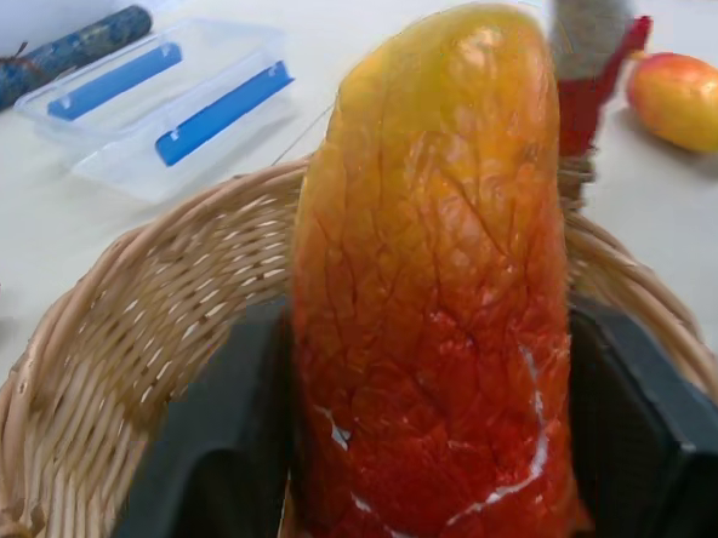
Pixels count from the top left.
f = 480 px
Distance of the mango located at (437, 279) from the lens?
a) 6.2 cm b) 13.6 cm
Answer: a
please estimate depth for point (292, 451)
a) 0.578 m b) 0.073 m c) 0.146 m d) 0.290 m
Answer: b
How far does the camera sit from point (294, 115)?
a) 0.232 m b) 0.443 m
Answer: b
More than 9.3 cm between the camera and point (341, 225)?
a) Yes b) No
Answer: b
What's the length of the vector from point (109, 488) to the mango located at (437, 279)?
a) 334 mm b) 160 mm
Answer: b
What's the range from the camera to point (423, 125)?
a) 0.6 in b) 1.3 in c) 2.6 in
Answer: c
